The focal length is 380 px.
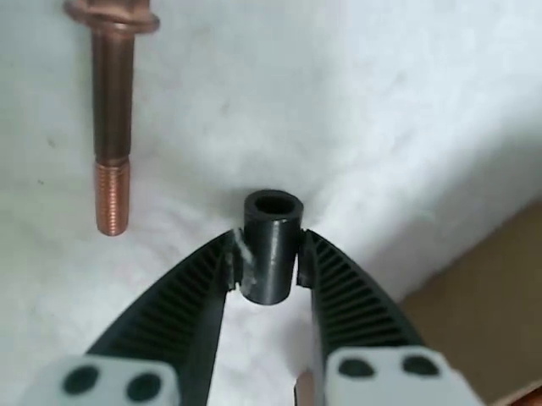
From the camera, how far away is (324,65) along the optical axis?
0.117 m

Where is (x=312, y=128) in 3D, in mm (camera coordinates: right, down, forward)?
(11, -25, 126)

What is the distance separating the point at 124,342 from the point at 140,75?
79 millimetres

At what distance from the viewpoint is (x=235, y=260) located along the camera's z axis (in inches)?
5.07

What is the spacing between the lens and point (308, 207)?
0.142m

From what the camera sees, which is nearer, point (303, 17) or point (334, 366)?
point (334, 366)

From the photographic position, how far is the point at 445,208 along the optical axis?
14.3 centimetres

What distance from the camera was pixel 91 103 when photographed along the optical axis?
124 mm

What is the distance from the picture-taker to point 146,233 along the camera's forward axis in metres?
0.148

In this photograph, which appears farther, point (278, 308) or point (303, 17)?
point (278, 308)

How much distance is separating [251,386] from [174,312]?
11.6 centimetres

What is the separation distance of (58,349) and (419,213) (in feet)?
0.568

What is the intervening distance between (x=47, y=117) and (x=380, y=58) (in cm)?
10.9

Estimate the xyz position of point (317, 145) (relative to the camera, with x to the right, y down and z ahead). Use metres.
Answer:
(0.013, -0.020, 0.130)

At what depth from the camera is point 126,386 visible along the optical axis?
0.240 ft

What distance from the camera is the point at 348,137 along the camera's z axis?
12.9cm

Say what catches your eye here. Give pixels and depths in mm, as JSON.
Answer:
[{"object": "black sleeve", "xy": [271, 227], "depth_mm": 121}]

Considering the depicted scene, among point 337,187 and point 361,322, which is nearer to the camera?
point 361,322
